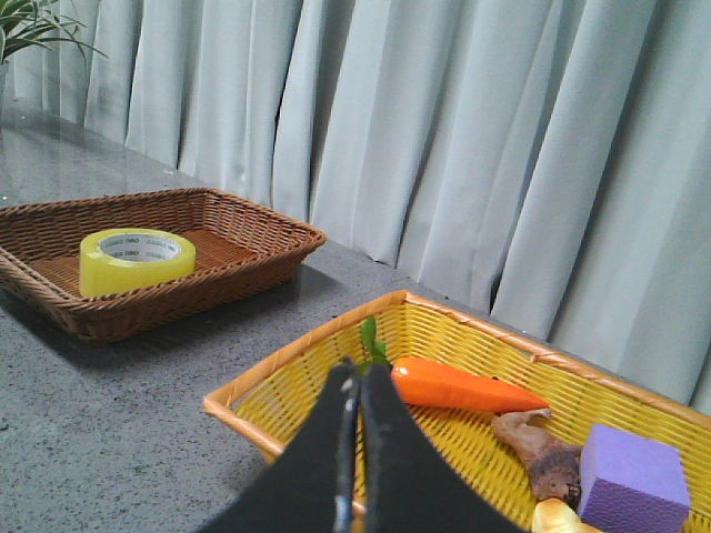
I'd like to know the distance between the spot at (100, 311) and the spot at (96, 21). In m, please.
About 0.990 metres, straight-line.

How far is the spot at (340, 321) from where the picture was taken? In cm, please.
Approximately 48.5 centimetres.

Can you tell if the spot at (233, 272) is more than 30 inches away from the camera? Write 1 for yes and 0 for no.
0

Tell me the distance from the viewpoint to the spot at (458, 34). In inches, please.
Roughly 28.1 inches.

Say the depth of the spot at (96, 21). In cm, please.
Roughly 118.4 centimetres from the viewpoint.

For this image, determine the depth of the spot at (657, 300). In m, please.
Estimated at 0.597 metres.

